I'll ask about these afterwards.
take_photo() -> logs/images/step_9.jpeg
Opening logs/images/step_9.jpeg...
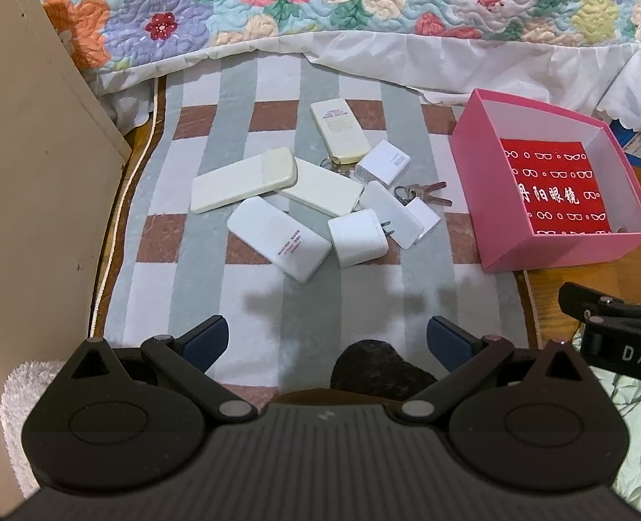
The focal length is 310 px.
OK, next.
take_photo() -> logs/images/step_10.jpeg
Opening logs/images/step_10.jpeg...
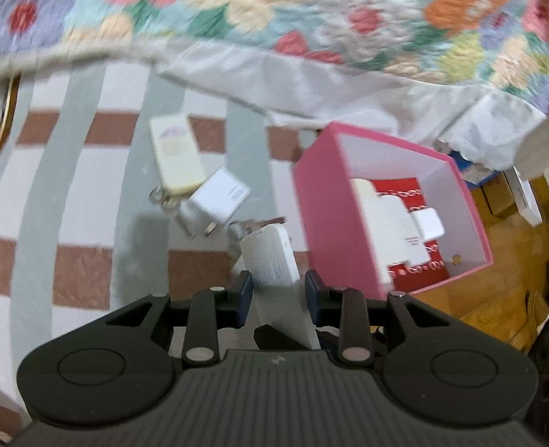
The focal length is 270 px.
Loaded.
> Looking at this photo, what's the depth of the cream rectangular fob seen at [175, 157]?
Roughly 302 millimeters
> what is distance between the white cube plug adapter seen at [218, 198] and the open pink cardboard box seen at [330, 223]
Roughly 126 millimeters
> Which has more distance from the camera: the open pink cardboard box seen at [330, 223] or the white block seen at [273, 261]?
The open pink cardboard box
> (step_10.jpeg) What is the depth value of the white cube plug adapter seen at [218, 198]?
Roughly 290 millimeters
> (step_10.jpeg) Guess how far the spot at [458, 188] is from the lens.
Roughly 390 millimeters
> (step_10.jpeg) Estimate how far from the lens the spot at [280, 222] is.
Roughly 338 millimeters
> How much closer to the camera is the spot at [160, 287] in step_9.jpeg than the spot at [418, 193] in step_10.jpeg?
88 millimeters
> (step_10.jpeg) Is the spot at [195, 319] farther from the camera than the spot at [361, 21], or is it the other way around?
The spot at [361, 21]
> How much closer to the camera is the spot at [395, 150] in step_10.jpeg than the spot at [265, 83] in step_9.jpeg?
83 millimeters
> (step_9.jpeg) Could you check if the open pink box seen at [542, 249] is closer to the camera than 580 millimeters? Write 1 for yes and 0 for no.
1
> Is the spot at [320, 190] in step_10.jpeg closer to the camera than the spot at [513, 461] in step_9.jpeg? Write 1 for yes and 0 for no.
0
